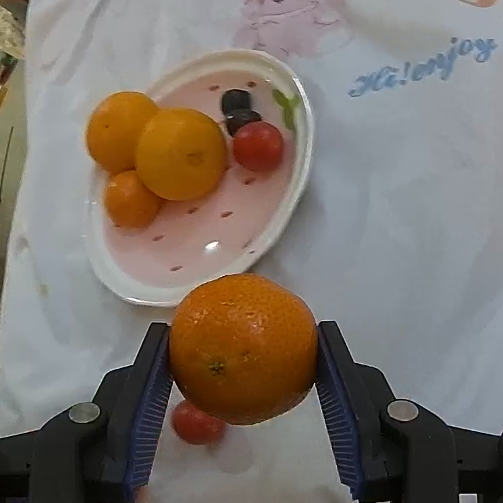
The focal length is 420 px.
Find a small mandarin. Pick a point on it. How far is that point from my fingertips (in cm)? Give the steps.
Where the fingertips would meet: at (247, 343), depth ≈ 12.9 cm
Small mandarin: at (130, 200), depth ≈ 28.6 cm
Forward = object depth − fingertip depth = 28.6 − 12.9 = 15.7 cm
Right of the fingertips ≈ -8.1 cm
Down from the fingertips ≈ -5.7 cm
Total distance = √(forward² + right² + down²) = √(15.7² + (-8.1)² + (-5.7)²) = 18.6 cm
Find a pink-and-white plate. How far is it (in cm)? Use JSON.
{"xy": [193, 252], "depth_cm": 28.2}
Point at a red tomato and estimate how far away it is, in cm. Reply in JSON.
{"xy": [258, 146], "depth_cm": 25.2}
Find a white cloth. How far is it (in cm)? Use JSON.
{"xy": [497, 198], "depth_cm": 17.9}
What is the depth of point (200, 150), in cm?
26.3
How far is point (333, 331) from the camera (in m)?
0.110
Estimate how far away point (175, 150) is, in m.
0.259
